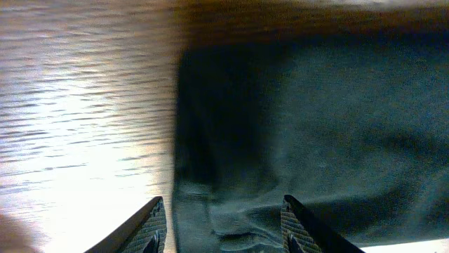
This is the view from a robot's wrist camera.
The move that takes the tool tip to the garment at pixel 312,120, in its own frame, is thirty-three millimetres to the right, thirty-seven millimetres up and six millimetres forward.
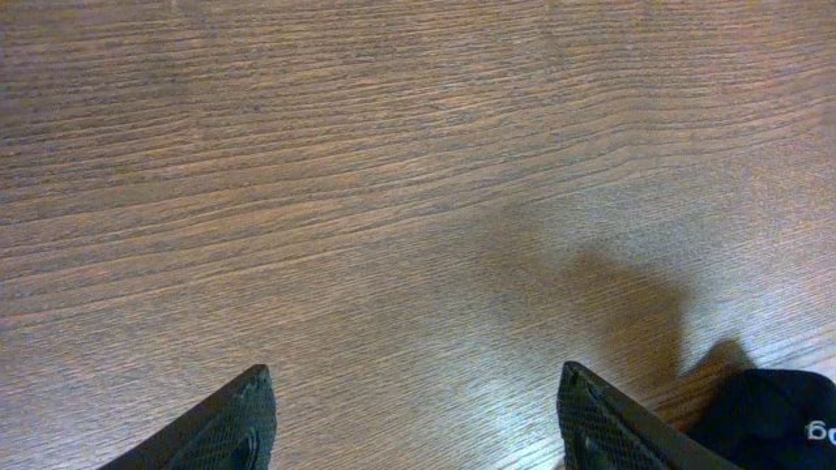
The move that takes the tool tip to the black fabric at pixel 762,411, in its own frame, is two hundred millimetres to the right, one hundred twenty-seven millimetres down and one hundred four millimetres forward.
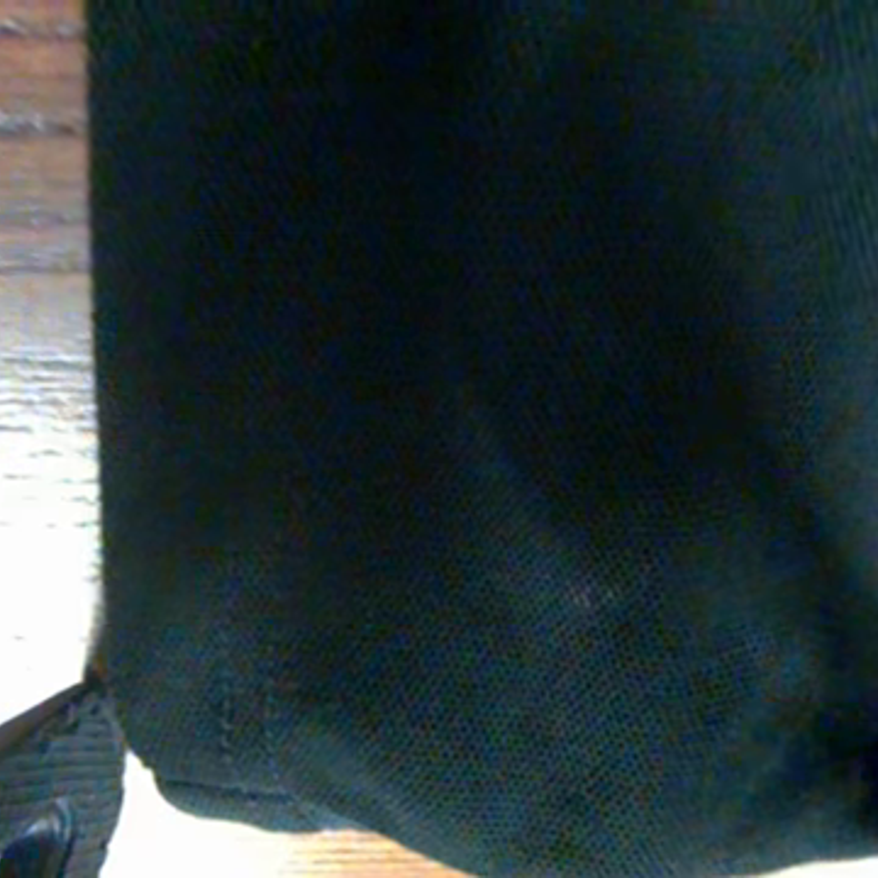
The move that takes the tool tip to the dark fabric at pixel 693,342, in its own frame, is nineteen millimetres to the right, forty-six millimetres up and four millimetres forward.
